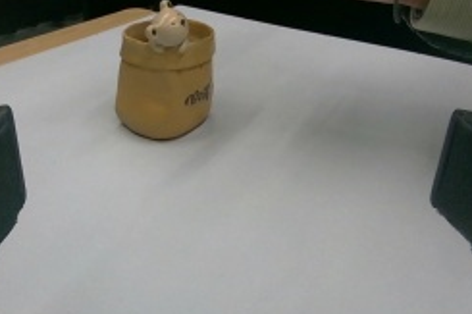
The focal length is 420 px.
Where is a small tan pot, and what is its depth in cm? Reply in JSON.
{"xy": [166, 78], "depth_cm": 31.5}
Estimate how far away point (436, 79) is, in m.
0.490
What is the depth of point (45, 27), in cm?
243.7
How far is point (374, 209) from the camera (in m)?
0.282
